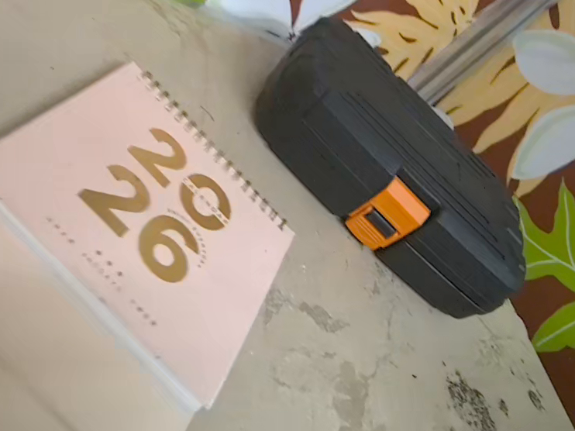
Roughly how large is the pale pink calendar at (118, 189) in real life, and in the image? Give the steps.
Real size ≈ 15.4 cm
Opposite edges: (46, 113), (249, 327)
Size in the image = √((249 - 46)² + (327 - 113)²) = 295 px
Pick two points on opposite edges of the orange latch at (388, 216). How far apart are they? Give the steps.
Real size ≈ 5.1 cm
Opposite edges: (360, 241), (414, 195)
Size in the image = √((414 - 360)² + (241 - 195)²) = 71 px
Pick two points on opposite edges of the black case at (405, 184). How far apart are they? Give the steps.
Real size ≈ 23.6 cm
Opposite edges: (282, 59), (512, 293)
Size in the image = √((512 - 282)² + (293 - 59)²) = 328 px
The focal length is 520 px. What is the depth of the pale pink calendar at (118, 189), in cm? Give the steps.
Depth = focal length · real size / size in the image = 520 · 15.4 / 295 = 27.1 cm
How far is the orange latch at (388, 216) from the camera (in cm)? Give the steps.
Depth = focal length · real size / size in the image = 520 · 5.1 / 71 = 37.4 cm
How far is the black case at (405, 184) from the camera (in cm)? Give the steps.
Depth = focal length · real size / size in the image = 520 · 23.6 / 328 = 37.4 cm
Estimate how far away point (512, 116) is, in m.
0.630
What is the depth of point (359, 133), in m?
0.368
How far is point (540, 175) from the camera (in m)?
0.597
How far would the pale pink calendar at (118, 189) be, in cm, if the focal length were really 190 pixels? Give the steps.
Depth = focal length · real size / size in the image = 190 · 15.4 / 295 = 9.9 cm
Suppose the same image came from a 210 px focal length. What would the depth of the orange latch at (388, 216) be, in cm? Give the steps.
Depth = focal length · real size / size in the image = 210 · 5.1 / 71 = 15.1 cm
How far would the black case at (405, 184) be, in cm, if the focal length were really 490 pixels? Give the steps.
Depth = focal length · real size / size in the image = 490 · 23.6 / 328 = 35.3 cm
